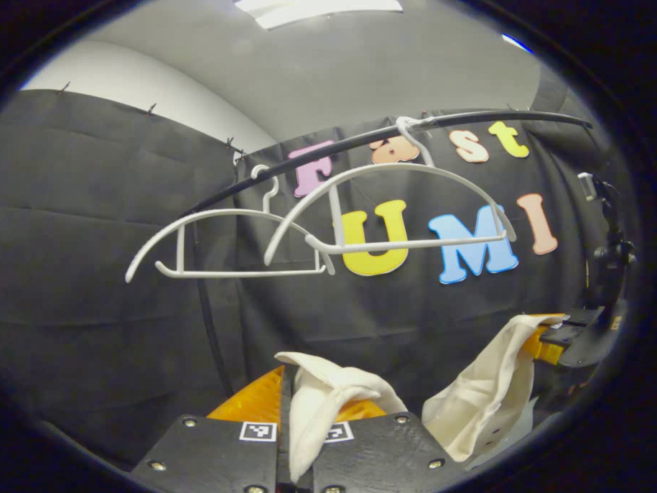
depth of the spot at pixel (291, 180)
1.177 metres
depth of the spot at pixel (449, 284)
0.760 metres
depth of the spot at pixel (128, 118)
0.614 metres
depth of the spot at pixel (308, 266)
0.996 metres
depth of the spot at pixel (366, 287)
0.867 metres
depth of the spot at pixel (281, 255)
1.040 metres
